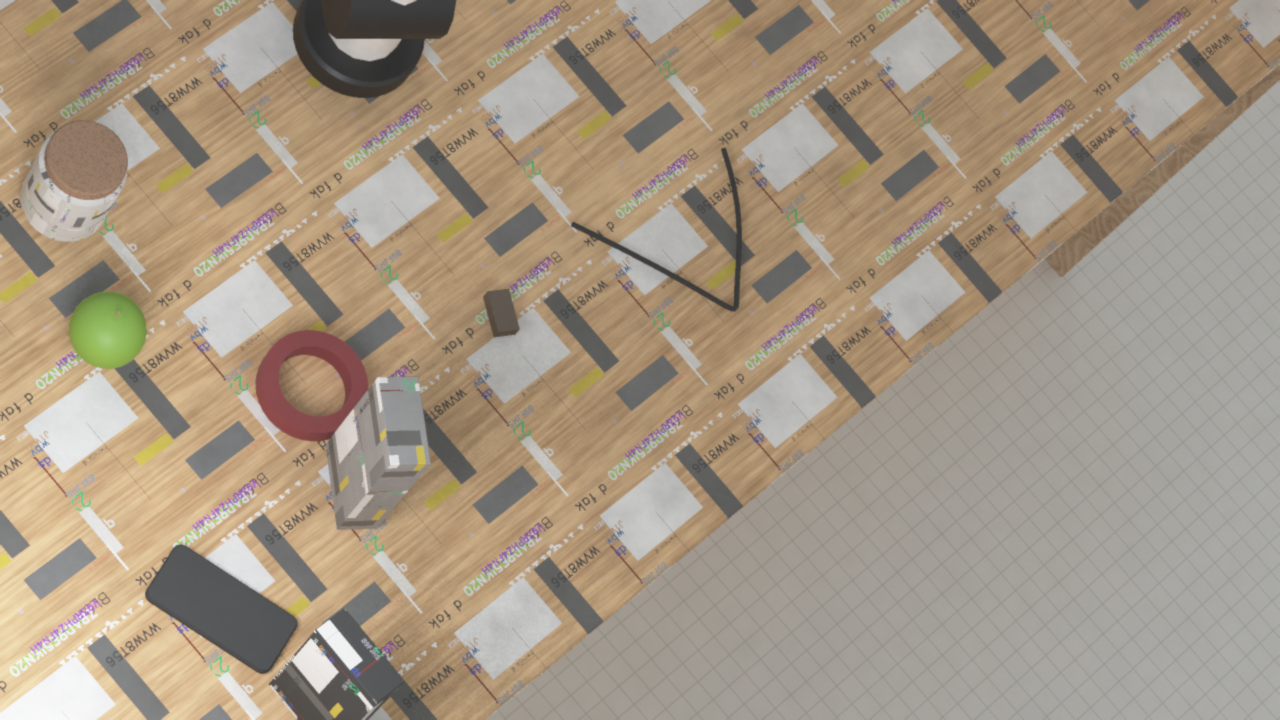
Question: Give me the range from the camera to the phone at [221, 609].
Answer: roughly 4.00 metres

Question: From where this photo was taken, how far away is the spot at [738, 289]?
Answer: roughly 4.35 metres

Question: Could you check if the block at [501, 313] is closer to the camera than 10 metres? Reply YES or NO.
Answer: YES

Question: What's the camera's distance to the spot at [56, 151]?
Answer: roughly 4.01 metres

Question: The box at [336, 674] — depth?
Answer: roughly 3.87 metres

